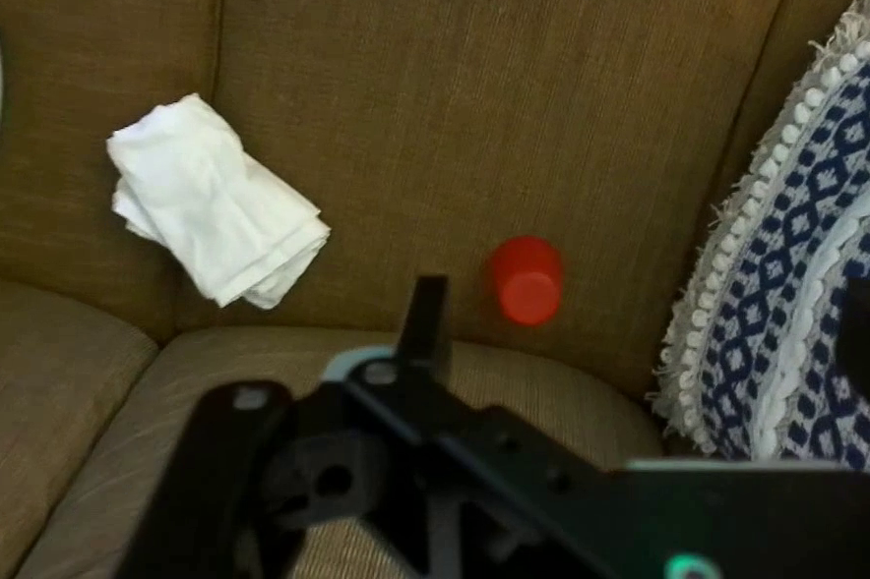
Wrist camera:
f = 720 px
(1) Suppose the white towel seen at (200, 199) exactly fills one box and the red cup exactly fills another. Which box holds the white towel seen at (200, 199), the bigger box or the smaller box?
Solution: the bigger box
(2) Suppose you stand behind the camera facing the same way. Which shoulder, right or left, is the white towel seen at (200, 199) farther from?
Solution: right
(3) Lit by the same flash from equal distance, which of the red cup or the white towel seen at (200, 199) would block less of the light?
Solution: the red cup
